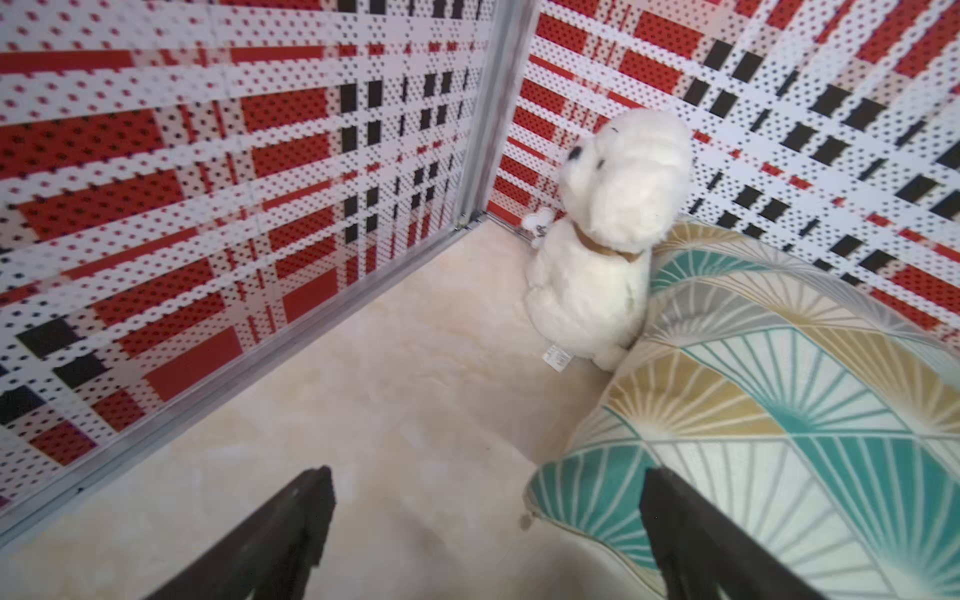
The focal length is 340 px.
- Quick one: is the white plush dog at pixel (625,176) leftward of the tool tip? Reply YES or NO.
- NO
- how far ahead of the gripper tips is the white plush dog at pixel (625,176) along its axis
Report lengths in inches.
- about 8 in
